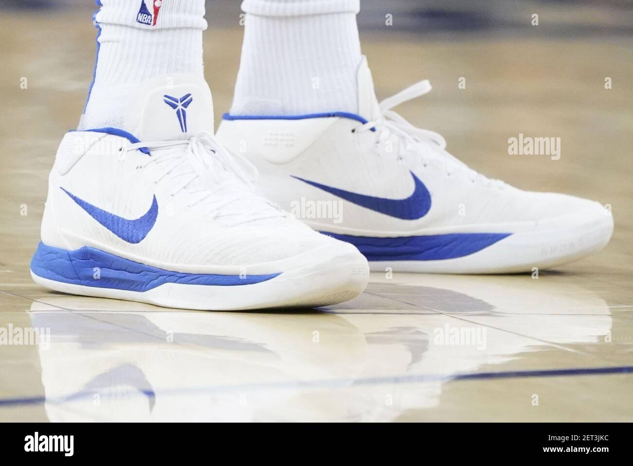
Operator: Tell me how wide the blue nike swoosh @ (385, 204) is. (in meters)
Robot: 0.04 m
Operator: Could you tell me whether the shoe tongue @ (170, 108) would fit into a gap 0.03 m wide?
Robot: Nope
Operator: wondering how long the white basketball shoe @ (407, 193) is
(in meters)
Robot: 0.36 m
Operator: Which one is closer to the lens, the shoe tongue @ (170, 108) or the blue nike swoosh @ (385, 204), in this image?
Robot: The shoe tongue
